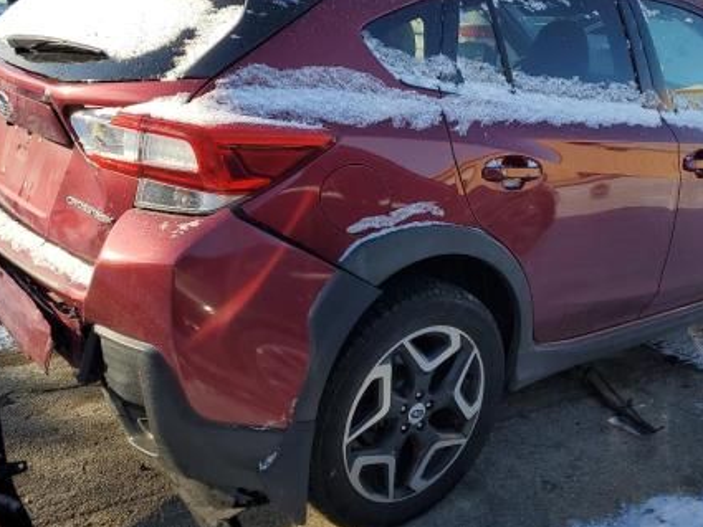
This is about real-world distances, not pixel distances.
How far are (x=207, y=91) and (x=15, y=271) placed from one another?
87 centimetres

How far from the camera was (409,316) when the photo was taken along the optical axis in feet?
7.82

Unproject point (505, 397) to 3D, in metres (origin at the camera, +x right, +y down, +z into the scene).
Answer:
(0.67, 0.58, 3.62)

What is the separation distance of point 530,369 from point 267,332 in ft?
3.84

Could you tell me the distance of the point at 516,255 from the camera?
2633 mm

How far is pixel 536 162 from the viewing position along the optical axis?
2.60 meters

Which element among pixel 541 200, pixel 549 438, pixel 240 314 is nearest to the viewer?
pixel 240 314

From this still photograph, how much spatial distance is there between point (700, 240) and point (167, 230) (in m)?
2.24

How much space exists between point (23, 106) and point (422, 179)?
1.17m

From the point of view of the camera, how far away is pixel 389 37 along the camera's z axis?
239 centimetres

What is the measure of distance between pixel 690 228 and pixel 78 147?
2.28 m

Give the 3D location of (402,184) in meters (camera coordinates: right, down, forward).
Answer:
(0.14, -0.22, 2.29)

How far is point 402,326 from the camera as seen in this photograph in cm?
238

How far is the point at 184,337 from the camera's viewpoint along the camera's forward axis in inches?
80.0

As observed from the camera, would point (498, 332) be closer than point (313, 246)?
No

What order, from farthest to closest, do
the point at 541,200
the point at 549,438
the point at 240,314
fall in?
the point at 549,438
the point at 541,200
the point at 240,314

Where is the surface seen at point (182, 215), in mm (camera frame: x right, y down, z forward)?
(-406, -116, 2060)

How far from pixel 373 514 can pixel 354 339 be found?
24.9 inches

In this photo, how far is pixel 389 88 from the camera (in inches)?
91.7

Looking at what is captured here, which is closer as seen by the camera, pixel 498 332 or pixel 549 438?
pixel 498 332

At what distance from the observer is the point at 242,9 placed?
87.2 inches

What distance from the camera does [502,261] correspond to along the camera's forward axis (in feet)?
8.47
